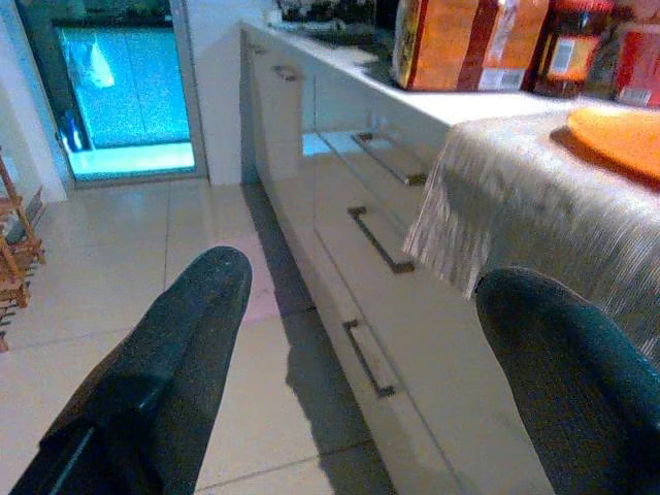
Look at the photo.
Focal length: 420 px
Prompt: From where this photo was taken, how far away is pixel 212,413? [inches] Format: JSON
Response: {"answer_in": 3.1}

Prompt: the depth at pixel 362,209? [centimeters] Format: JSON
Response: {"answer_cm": 70.0}

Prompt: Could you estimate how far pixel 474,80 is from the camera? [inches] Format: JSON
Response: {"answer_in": 21.6}

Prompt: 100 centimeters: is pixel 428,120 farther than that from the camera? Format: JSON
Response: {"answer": false}

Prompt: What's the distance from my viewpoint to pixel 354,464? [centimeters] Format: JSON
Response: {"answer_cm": 87.4}

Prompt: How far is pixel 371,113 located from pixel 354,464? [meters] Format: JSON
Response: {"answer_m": 0.702}

